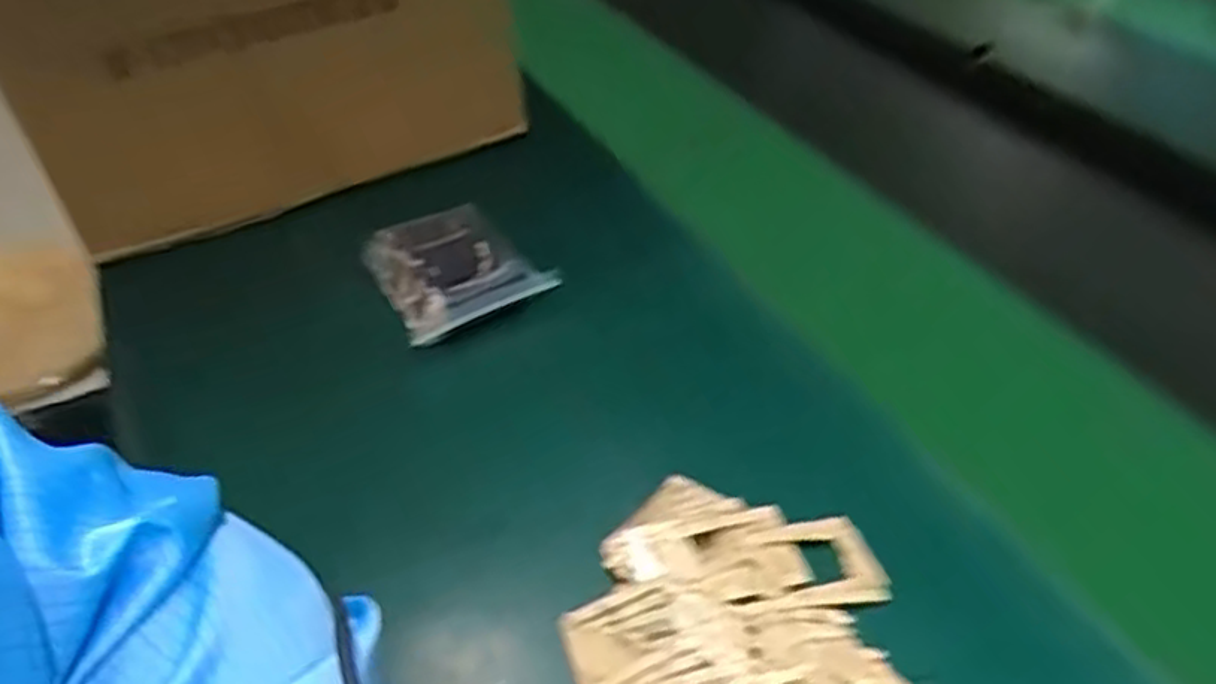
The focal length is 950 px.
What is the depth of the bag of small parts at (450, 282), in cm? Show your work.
Endpoints: (408, 342), (558, 272)
Physical span ≈ 9.9 cm
Apparent span = √((558 − 408)² + (342 − 272)²) = 166 px
Depth = focal length × physical span ÷ apparent span = 950 × 9.9 ÷ 166 = 56.7 cm
